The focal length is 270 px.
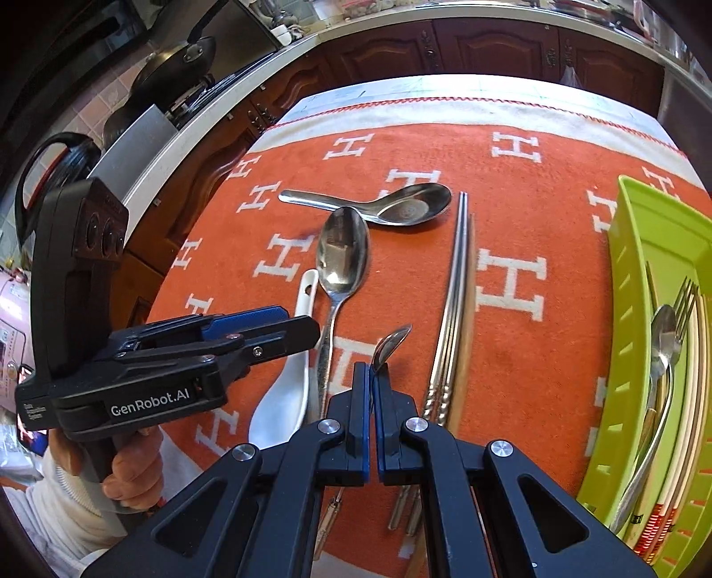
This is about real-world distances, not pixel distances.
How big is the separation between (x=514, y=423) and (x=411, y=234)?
5.50 inches

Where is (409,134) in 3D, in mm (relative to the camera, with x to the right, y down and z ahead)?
(42, -179, 244)

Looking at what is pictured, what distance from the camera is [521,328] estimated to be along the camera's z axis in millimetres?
138

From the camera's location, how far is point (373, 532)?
113 millimetres

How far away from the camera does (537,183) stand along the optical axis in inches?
6.80

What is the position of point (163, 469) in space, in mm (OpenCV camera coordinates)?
(-195, 157, 167)

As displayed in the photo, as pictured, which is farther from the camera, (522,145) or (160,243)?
(160,243)

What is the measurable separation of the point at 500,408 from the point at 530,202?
5.83 inches

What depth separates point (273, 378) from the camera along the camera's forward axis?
6.83 inches

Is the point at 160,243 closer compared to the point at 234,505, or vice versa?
the point at 234,505

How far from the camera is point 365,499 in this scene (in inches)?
4.88

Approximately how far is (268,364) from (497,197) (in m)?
0.208

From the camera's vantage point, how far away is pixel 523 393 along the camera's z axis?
123 mm

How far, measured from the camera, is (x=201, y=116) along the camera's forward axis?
33.4 cm

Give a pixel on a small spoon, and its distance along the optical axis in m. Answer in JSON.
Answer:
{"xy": [390, 345], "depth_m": 0.122}

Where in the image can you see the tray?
[623, 338]

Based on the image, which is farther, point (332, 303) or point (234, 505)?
point (332, 303)

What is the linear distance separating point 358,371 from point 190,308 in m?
0.221

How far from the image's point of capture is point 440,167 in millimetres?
209
